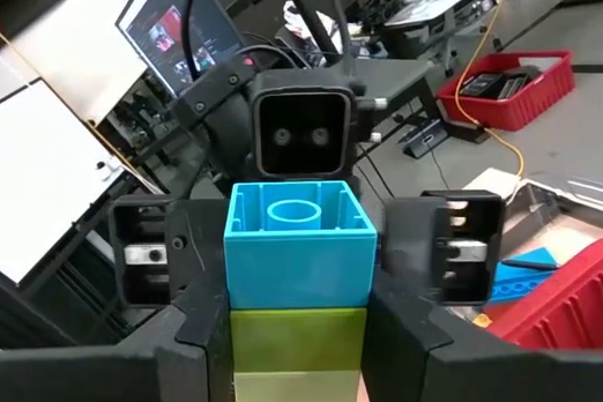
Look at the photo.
- Which way in the image, up or down, should the robot move the green block @ (291, 340) to put it at the blue block @ (299, 235)?
- Up.
- Can you tell me if the blue block @ (299, 235) is narrow enough for a gripper that opens to 0.016 m? Yes or no?
- No.
